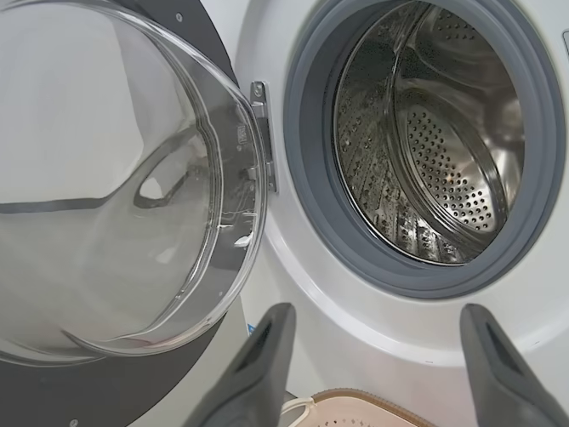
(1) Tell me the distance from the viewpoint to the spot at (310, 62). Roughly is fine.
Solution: ~52 centimeters
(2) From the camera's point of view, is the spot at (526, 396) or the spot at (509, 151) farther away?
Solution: The spot at (509, 151)
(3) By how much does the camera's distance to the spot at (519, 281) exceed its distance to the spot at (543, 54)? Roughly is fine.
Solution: ~6 centimeters
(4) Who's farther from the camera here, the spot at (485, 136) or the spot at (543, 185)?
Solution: The spot at (485, 136)
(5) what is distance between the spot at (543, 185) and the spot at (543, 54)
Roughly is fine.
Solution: ~11 centimeters
